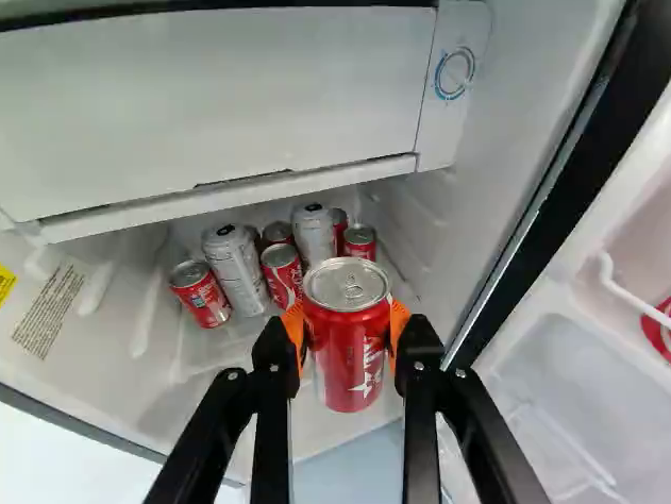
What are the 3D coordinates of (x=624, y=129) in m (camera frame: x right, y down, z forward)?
(0.178, -0.076, 0.145)

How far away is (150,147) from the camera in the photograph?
18.8 centimetres

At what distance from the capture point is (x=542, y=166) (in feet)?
0.647

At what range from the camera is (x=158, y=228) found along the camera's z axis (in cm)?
44.2

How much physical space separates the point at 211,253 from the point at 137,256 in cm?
11.3

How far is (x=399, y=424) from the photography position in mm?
609

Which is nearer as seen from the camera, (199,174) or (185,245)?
(199,174)

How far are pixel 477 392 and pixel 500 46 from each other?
25.4 cm

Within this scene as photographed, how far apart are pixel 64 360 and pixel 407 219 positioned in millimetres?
420

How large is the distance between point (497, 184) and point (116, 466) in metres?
0.487

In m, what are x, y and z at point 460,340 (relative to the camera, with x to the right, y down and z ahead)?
(0.186, 0.132, 0.363)

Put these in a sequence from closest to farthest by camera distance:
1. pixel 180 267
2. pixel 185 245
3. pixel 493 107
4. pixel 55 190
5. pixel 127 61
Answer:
1. pixel 127 61
2. pixel 55 190
3. pixel 493 107
4. pixel 180 267
5. pixel 185 245

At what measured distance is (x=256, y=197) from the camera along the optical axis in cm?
24.7

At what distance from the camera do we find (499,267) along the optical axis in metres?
0.271

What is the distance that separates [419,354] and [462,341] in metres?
0.289

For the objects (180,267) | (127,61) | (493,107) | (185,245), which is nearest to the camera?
(127,61)

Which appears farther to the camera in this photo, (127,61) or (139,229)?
(139,229)

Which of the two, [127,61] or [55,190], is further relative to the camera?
[55,190]

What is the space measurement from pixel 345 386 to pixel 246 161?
18.8cm

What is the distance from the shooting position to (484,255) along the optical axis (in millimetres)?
274

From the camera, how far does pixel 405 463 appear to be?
0.083 m

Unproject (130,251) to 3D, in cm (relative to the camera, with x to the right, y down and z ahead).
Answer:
(-27.0, 0.0, 34.4)

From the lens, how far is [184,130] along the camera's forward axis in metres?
0.187
